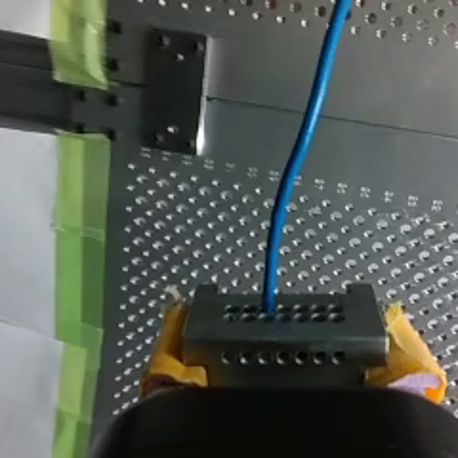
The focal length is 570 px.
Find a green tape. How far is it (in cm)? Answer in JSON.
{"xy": [69, 58], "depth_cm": 50.2}
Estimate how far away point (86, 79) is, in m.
0.506
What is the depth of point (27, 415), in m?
0.635
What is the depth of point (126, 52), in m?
0.494
